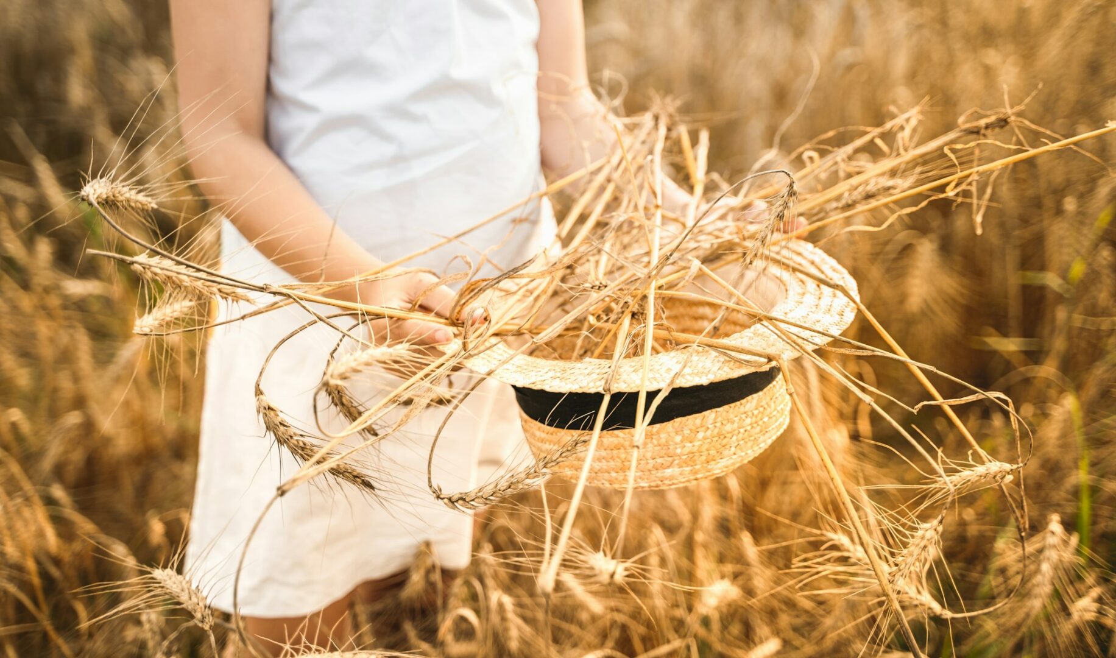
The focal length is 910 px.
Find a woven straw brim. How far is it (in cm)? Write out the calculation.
Position in the image: (702, 364)
Endpoints: (474, 370), (856, 293)
Size in pixels = √((856 − 474)² + (370 − 293)²) = 390 px
Physical size ≈ 29.4 cm
Depth = focal length × physical size / size in pixels = 910 × 29.4 / 390 = 68.6 cm
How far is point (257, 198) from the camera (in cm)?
79.3
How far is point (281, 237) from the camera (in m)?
0.807
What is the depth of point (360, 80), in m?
0.868
